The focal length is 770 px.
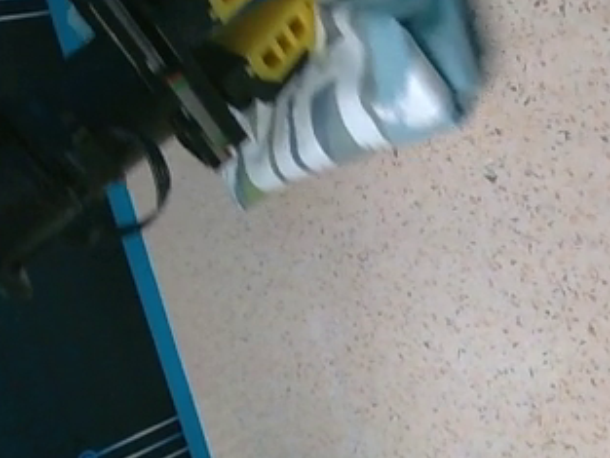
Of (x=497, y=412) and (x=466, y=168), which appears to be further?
(x=497, y=412)

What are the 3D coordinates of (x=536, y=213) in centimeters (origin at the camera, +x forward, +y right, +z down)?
(30.9, 9.7, -0.6)

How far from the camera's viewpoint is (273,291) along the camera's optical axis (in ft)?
1.75

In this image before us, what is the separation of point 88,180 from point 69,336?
474 millimetres

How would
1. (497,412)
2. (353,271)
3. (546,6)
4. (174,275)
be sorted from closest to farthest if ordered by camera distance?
(546,6)
(497,412)
(353,271)
(174,275)

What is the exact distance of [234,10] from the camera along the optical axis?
0.34 metres

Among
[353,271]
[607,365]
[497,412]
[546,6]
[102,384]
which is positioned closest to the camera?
[546,6]

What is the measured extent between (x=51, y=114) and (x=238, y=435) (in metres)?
0.41

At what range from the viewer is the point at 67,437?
773mm

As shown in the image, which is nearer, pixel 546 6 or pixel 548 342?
pixel 546 6

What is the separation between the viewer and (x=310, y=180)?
448 mm

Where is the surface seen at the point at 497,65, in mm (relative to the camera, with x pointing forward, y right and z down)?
(303, 79, -67)

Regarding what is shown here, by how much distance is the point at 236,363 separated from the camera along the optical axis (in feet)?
2.05

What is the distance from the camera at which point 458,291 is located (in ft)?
1.20

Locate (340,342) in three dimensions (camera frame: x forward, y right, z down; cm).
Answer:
(47.7, 2.3, 7.0)

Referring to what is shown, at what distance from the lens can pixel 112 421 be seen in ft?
2.60

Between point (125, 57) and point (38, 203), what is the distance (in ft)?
0.23

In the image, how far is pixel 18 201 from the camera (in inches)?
12.71

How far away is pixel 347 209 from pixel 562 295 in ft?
0.48

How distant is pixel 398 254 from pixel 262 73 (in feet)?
0.39

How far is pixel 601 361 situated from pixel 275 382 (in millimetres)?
314

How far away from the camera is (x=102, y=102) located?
0.34 metres

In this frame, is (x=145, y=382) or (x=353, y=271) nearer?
(x=353, y=271)
